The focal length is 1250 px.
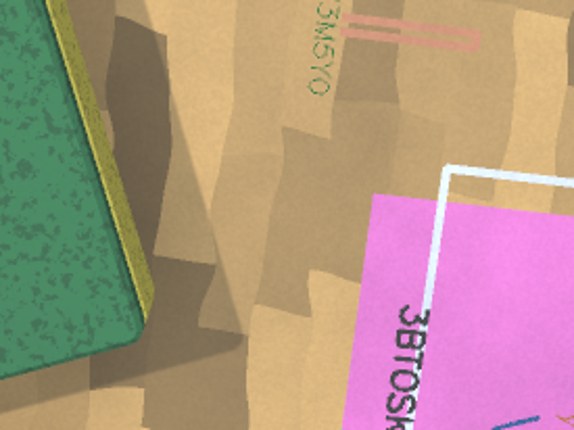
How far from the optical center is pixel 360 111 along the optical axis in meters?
0.23

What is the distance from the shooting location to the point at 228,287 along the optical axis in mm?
233

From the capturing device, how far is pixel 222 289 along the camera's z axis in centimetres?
23.3

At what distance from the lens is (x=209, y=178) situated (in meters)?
0.23

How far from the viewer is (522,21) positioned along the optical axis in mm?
225

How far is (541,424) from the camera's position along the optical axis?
0.785ft

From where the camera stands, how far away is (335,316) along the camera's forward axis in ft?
0.77
